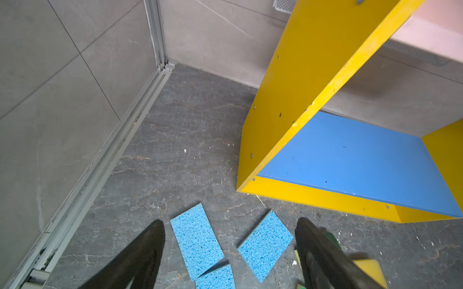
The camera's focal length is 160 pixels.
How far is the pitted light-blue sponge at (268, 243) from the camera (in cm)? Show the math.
Real span ≈ 12.1 cm
Opposite edges: (248, 266), (284, 225)
Span in the image = √((284 - 248)² + (266 - 225)²) = 55 px
Depth = focal length · real span / span in the image = 160 · 12.1 / 55 = 35.2 cm
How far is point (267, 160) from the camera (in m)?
0.261
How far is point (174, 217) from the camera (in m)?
0.380
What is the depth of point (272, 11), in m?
0.469
